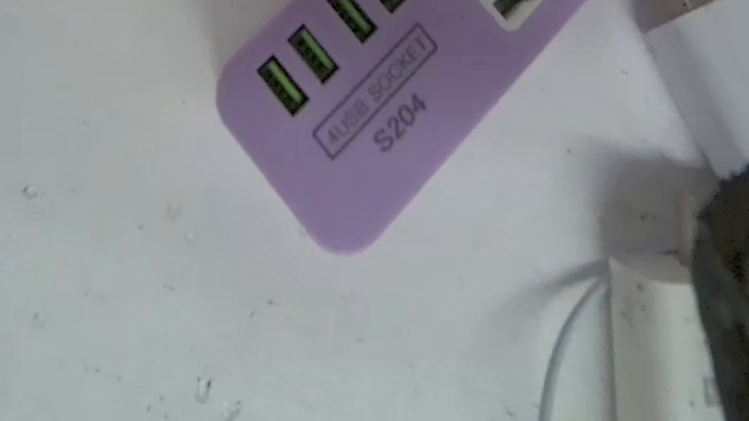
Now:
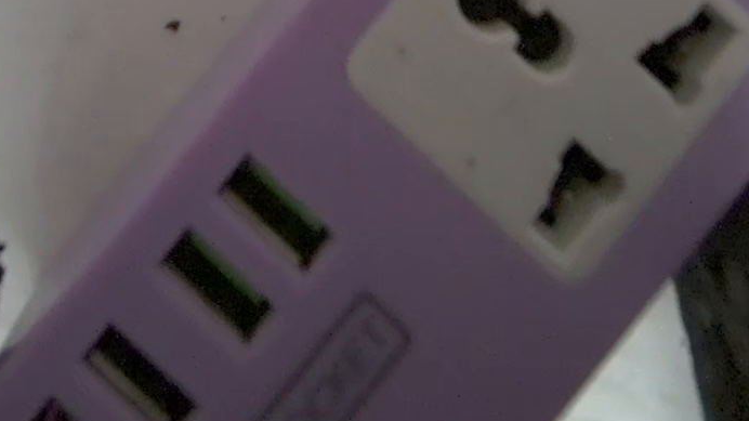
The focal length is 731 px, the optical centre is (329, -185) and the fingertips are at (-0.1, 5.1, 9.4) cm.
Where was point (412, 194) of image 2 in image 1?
out of view
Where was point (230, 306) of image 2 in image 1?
[356, 27]
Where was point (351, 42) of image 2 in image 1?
out of view
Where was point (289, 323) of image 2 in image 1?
[383, 35]
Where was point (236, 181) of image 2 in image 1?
out of view
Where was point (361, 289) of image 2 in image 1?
[416, 22]
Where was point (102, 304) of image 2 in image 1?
[300, 14]
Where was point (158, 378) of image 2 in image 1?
[322, 53]
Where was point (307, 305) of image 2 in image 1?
[392, 28]
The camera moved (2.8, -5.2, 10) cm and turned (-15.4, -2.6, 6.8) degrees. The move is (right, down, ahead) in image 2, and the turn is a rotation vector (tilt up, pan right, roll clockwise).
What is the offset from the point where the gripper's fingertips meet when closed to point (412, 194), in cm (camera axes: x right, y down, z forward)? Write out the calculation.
Same point in image 1: out of view, so can't triangulate
Estimated depth ~ 7.9 cm
Right of the camera ~ 0.9 cm
Down from the camera ~ 3.8 cm
From the fingertips = (right, down, depth) - fingertips = (0.9, 3.8, 7.9) - (-0.1, 5.1, 9.4) = (1.0, -1.3, -1.5) cm
Would the fingertips close on that exact spot? no
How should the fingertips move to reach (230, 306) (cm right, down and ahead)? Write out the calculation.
Same point in image 1: (356, 27)
Lens distortion: small
Without the rotation = (356, 27) rotated by (15.4, 2.6, -6.8) degrees = (400, -181)
Shift in y = -181 - 306 = -487 px
Pixels from centre = -181 - (-185) = 4 px
Depth = (focal length * move down - pixels from centre * move ahead) / shift = (731 * (-5.2) - 4 * 10) / (-487) = (-3801.2 - 40) / (-487) = -3841.2 / (-487) = 7.9 cm
Right of the camera ~ -1.1 cm
Down from the camera ~ 5.0 cm
From the fingertips = (right, down, depth) - fingertips = (-1.1, 5.0, 7.9) - (-0.1, 5.1, 9.4) = (-1.0, -0.1, -1.5) cm
Would the fingertips close on that exact spot? yes
